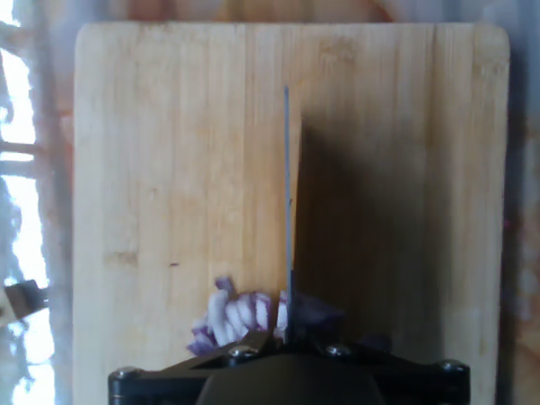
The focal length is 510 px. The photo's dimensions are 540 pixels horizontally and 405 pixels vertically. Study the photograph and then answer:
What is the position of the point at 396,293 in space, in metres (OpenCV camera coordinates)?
(0.068, 0.049, 0.270)

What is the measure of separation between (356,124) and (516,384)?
17.1cm

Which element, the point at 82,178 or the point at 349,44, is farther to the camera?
the point at 82,178

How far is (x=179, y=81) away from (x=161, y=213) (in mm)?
73

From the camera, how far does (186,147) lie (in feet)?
0.926

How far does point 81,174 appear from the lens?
0.959 ft

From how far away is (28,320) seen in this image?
325 mm

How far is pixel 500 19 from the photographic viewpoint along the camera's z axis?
267mm

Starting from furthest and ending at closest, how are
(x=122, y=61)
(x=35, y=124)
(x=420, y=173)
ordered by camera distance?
(x=35, y=124), (x=122, y=61), (x=420, y=173)

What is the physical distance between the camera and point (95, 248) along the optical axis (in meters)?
0.294

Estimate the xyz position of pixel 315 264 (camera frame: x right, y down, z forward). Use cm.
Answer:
(2.5, 3.4, 27.6)

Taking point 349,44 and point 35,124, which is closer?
point 349,44

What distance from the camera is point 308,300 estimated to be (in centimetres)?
27.1

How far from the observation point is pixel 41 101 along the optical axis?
31.4 cm

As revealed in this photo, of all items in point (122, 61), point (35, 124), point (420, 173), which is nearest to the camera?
point (420, 173)

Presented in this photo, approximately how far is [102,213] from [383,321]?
0.166 m

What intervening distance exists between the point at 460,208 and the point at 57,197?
23.4 centimetres

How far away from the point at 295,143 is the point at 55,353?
0.198 m

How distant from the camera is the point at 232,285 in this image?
283mm

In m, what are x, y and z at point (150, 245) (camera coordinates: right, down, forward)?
(-0.067, 0.024, 0.289)

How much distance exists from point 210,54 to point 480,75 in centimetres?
14.2

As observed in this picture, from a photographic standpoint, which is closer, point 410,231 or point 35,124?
point 410,231

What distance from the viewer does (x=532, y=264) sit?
0.896ft
